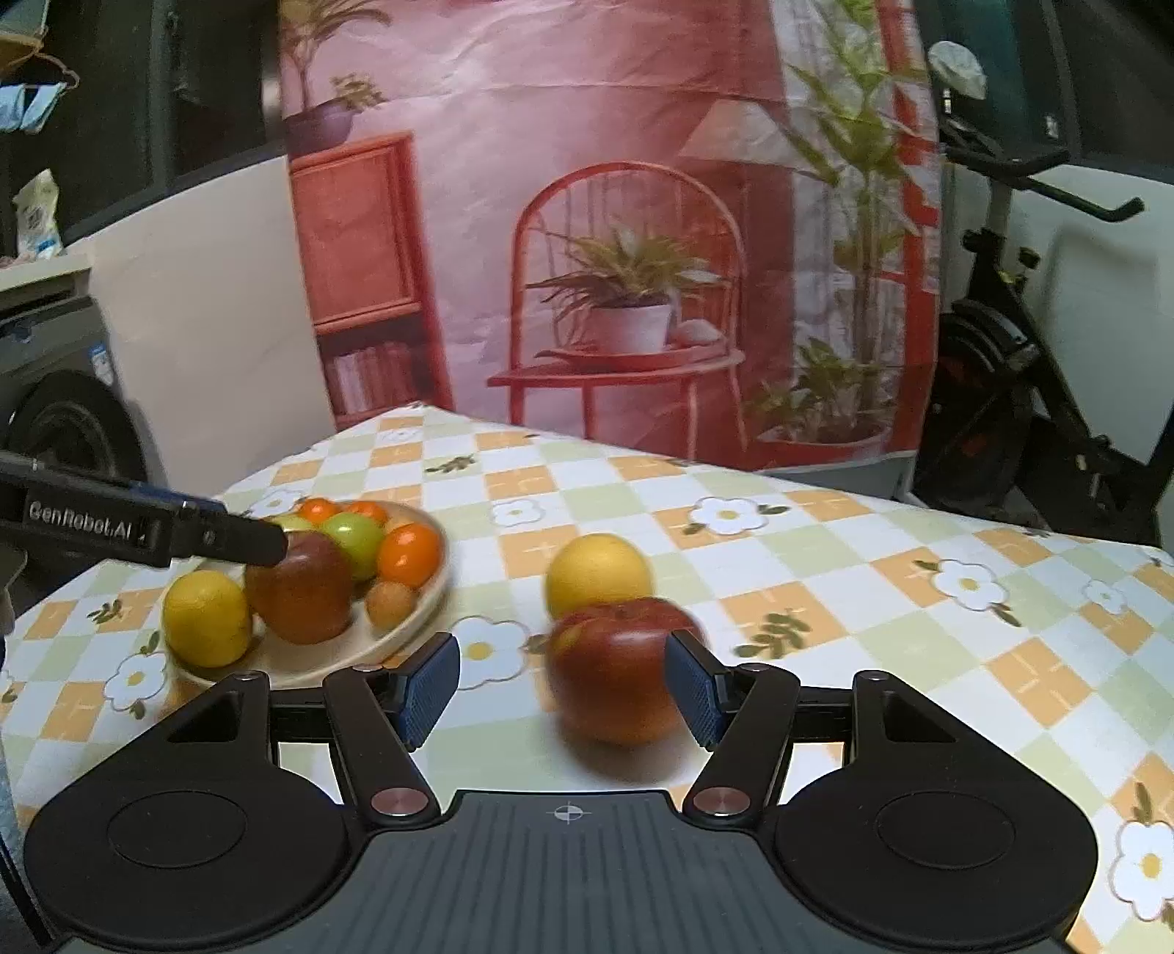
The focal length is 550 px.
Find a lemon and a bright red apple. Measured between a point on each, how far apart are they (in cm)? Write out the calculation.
Lemon: pixel (205, 607), depth ~ 24.3 cm
Bright red apple: pixel (605, 654), depth ~ 19.3 cm
Gap in the image plane ~ 20.4 cm
Depth gap = 24.3 - 19.3 = 5.0 cm
Total distance = sqrt(gap in the image plane**2 + depth gap**2) = sqrt(20.4**2 + 5.0**2) = 21.0 cm
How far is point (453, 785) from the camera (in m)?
0.205
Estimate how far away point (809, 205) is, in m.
0.810
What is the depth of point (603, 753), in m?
0.216
